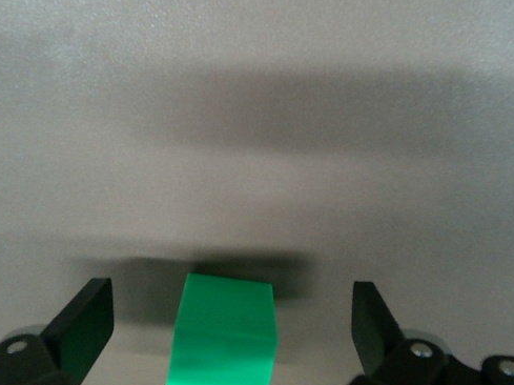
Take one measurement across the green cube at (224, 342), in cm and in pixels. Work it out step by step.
True size ≈ 3.3 cm
Opposite edges: (174, 335), (276, 350)
Size in pixels = √((276 − 174)² + (350 − 335)²) = 103 px
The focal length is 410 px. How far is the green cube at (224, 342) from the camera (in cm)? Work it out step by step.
Depth = focal length × true size ÷ size in pixels = 410 × 3.3 ÷ 103 = 13.1 cm
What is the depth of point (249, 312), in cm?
14.1
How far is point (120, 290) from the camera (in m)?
0.160
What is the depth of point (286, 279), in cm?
16.1
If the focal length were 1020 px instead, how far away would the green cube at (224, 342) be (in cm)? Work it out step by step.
Depth = focal length × true size ÷ size in pixels = 1020 × 3.3 ÷ 103 = 32.7 cm
